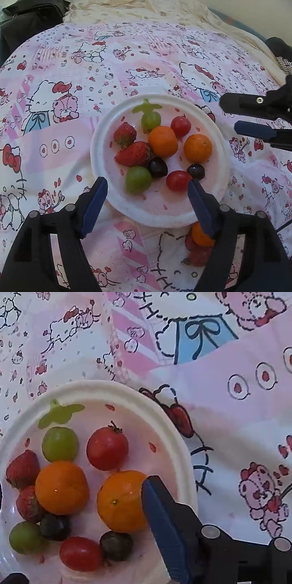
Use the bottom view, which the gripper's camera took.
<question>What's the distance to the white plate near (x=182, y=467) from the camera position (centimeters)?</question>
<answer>roughly 16.9 centimeters</answer>
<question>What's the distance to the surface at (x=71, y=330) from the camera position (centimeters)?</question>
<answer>roughly 24.7 centimeters</answer>
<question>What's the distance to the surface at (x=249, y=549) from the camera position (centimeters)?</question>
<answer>roughly 8.3 centimeters</answer>
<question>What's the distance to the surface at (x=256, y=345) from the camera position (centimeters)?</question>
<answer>roughly 16.4 centimeters</answer>
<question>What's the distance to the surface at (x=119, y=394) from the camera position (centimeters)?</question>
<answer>roughly 19.9 centimeters</answer>
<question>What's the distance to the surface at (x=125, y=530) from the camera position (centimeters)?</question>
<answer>roughly 17.7 centimeters</answer>
